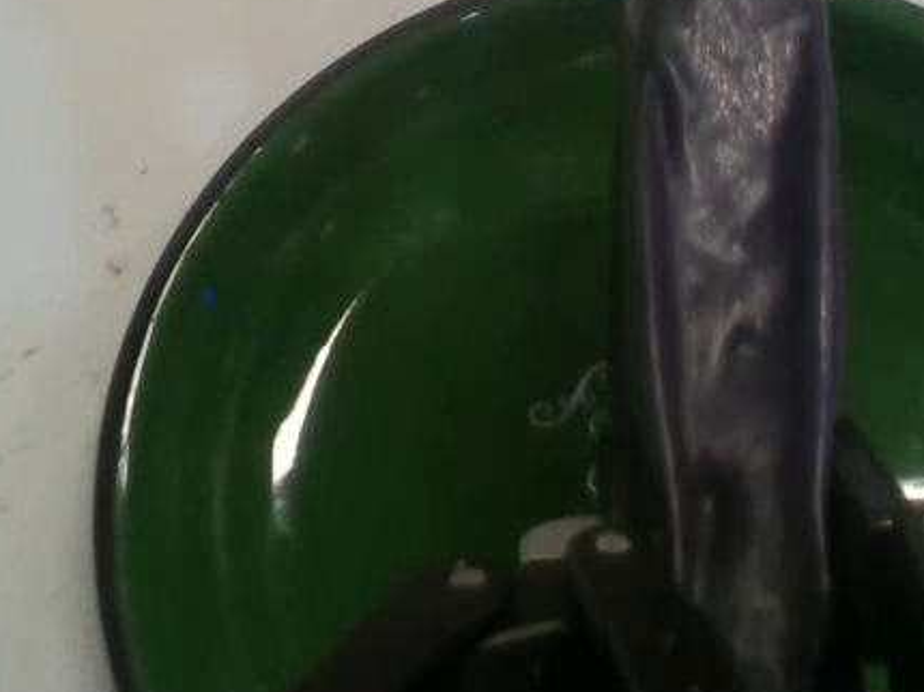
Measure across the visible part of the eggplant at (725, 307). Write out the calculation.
Actual size ≈ 2.9 cm
Opposite edges: (626, 307), (841, 309)
Size in pixels = √((841 − 626)² + (309 − 307)²) = 215 px
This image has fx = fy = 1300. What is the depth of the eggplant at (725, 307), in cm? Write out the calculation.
Distance from the camera = focal length × actual size / size in pixels = 1300 × 2.9 / 215 = 17.5 cm
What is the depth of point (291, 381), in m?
0.28
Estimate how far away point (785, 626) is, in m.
0.16
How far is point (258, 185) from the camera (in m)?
0.28
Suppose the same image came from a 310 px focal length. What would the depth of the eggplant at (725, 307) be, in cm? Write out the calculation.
Distance from the camera = focal length × actual size / size in pixels = 310 × 2.9 / 215 = 4.2 cm
